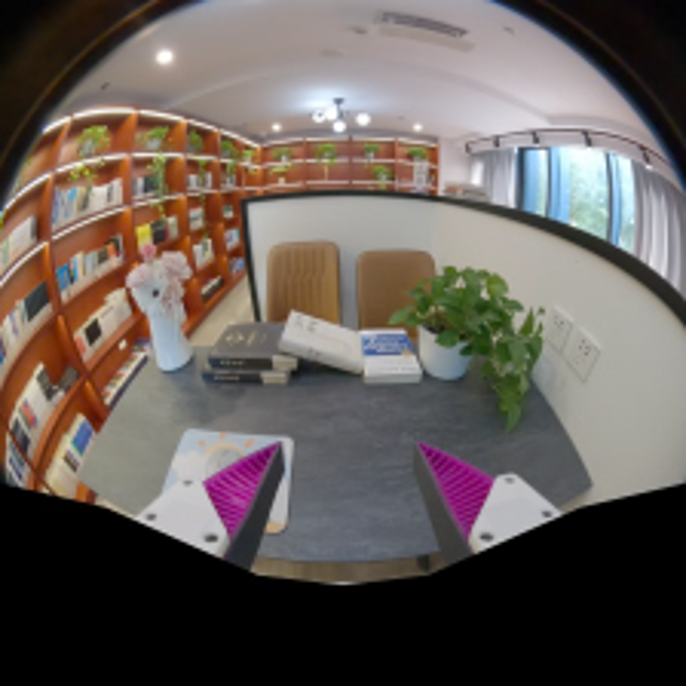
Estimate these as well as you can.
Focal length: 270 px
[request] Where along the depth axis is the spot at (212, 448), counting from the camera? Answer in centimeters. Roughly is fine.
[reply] 46
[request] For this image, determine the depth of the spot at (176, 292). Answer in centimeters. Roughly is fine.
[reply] 57
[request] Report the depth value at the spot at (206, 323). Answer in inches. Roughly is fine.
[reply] 105
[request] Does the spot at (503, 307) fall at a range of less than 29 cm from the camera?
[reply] no
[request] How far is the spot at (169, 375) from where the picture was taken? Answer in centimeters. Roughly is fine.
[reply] 65
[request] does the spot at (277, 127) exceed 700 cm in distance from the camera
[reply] no
